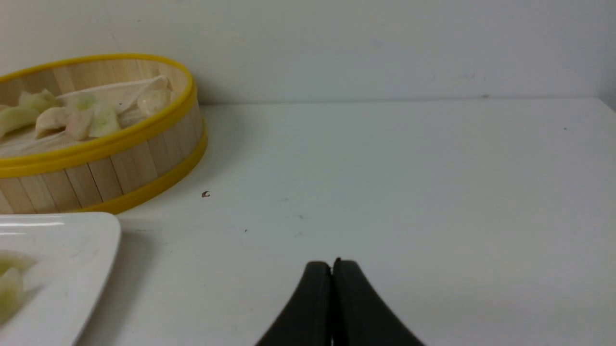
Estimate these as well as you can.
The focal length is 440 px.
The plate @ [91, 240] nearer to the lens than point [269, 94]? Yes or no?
Yes.
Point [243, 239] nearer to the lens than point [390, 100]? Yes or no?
Yes.
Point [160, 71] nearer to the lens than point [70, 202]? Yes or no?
No.
